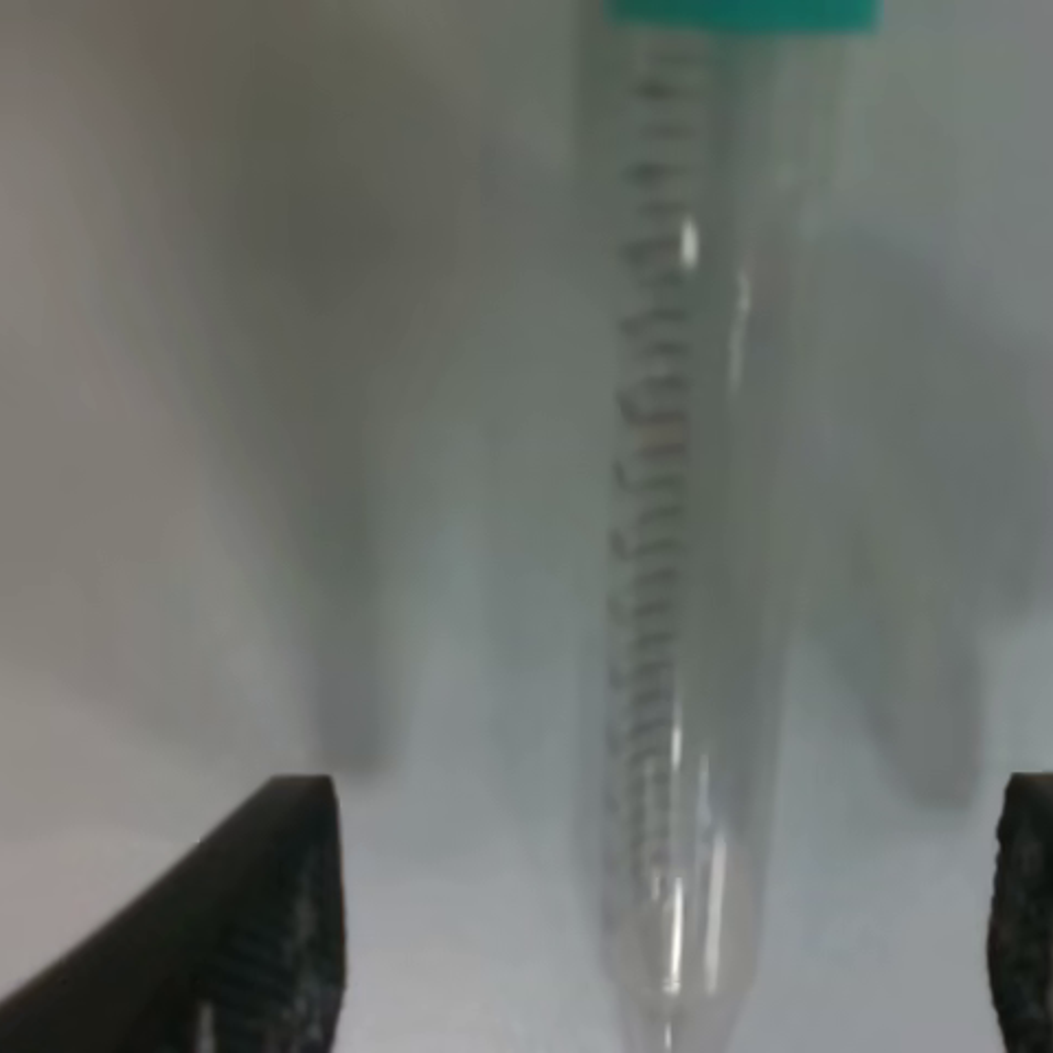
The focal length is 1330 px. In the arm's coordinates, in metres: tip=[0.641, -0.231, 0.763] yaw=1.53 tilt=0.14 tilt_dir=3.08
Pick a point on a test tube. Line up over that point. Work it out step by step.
Test tube: pixel (676, 571)
Spot straight below the gripper: (644, 785)
Gap right in the image ~ 0.002 m
Gap up in the image ~ 0.022 m
Image right, in the arm's axes = (cos(yaw), sin(yaw)) = (cos(1.53), sin(1.53)) = (0.041, 0.999)
Image up, in the arm's axes = (-sin(yaw), cos(yaw)) = (-0.999, 0.041)
Move = gap right * image right + gap up * image up = 0.002 * (0.041, 0.999) + 0.022 * (-0.999, 0.041) = (-0.022, 0.003) m
Target = tip + move = (0.641, -0.231) + (-0.022, 0.003) = (0.619, -0.228) m
Distance to move = sqrt((-0.022)**2 + 0.003**2) = 0.022 m
Lined up already (within 0.02 m)? 0.022 >= 0.02, so no
